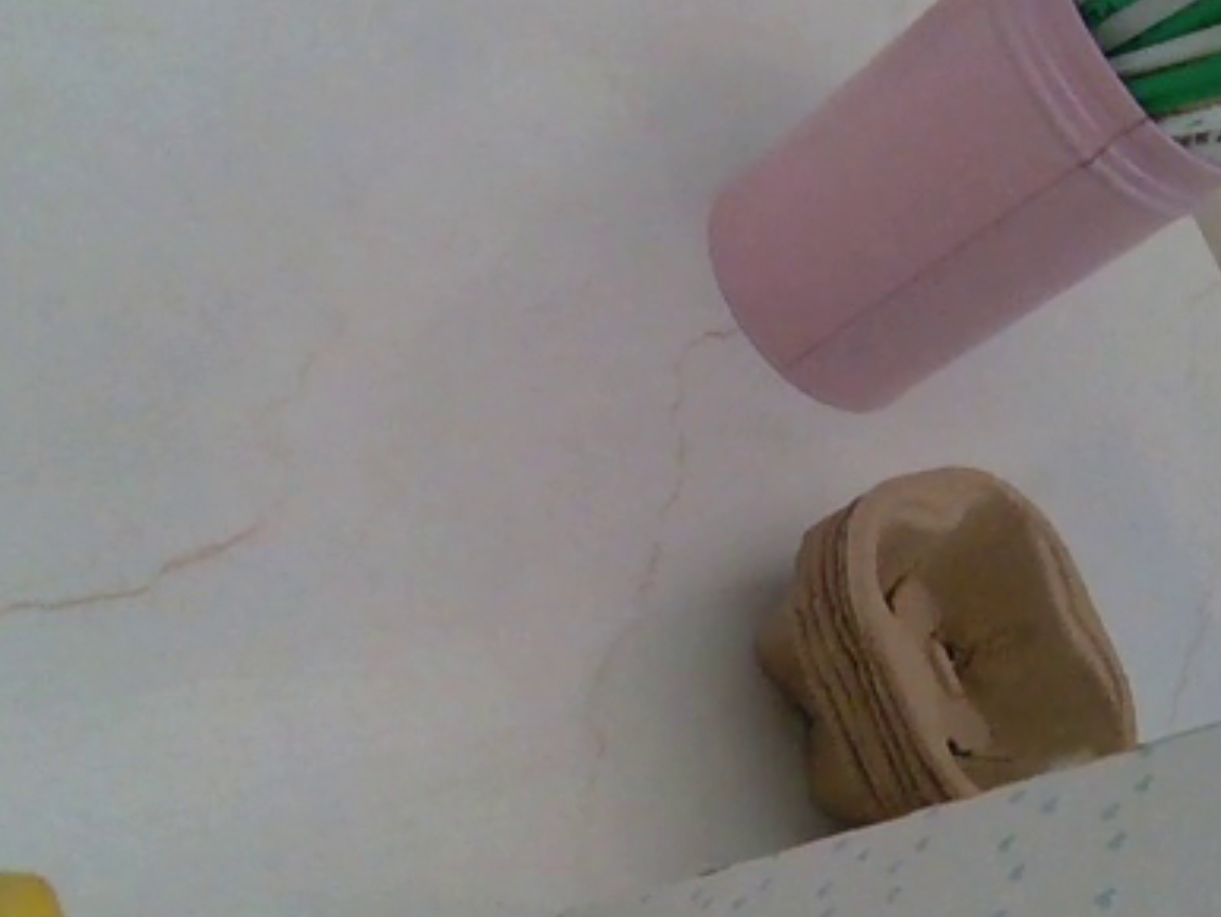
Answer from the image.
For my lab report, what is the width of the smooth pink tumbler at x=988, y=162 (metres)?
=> It's about 0.096 metres across.
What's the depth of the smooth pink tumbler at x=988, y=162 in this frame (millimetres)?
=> Close to 370 millimetres.
